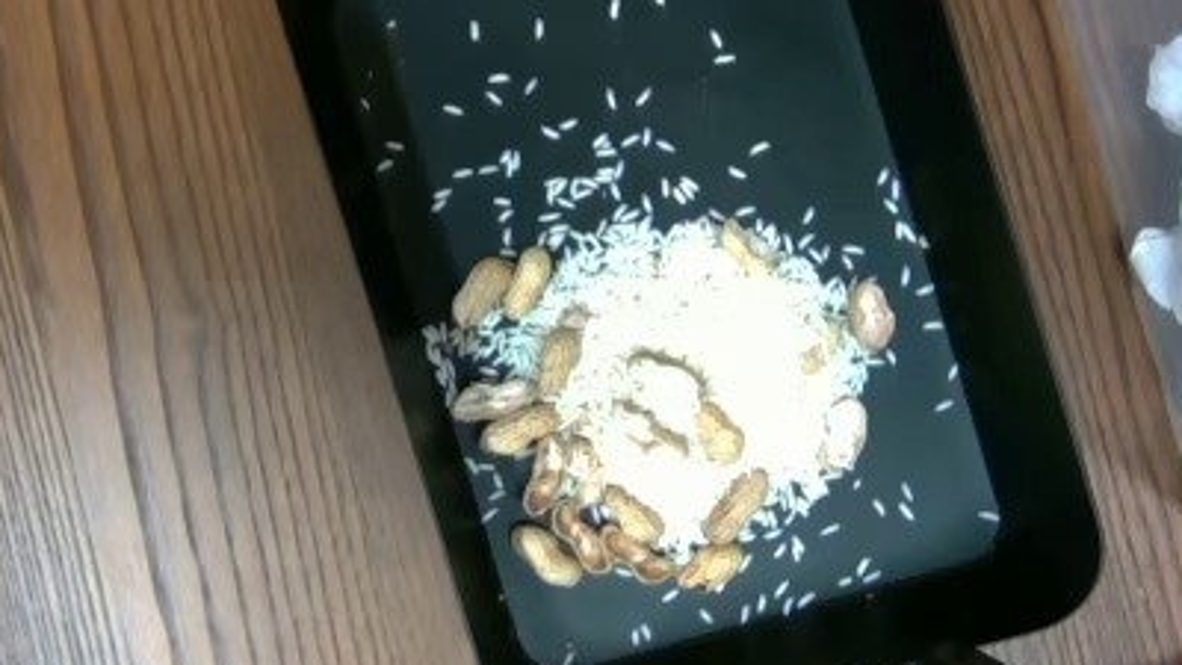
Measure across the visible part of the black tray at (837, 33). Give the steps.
Physical span ≈ 19.2 cm
Edges: (389, 349), (989, 169)
Span in pixels = √((989 − 389)² + (349 − 169)²) = 626 px
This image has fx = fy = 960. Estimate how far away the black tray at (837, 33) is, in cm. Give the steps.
Depth = focal length × physical span / span in pixels = 960 × 19.2 / 626 = 29.4 cm
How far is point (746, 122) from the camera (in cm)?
31.7
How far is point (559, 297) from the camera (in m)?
0.32
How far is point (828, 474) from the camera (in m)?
0.32
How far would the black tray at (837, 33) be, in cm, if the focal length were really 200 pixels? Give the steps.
Depth = focal length × physical span / span in pixels = 200 × 19.2 / 626 = 6.1 cm
